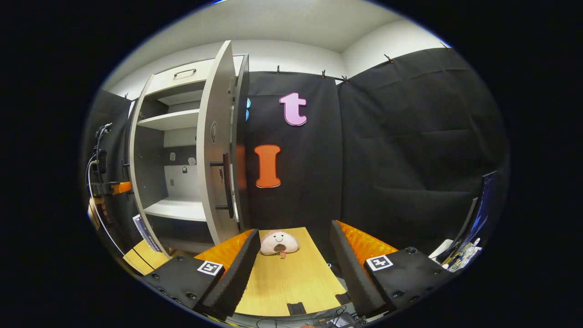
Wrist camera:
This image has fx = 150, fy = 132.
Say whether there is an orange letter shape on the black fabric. Yes, an orange letter shaped like an I is on the black fabric.
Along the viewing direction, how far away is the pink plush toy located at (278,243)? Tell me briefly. Somewhere near 63.1 centimeters.
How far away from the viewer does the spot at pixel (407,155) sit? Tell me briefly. Depth: 58.2 centimeters.
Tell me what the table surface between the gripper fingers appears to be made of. Light-colored wood or wood laminate
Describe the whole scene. A fisheye view shows a pale cabinet with its door open on the left, next to black fabric hung around the workspace with colorful letter shapes on it. Below, a small plush toy with a smiling face rests on a wooden surface. Two gripper fingers with orange parts and black-and-white markers reach in from the bottom corners.
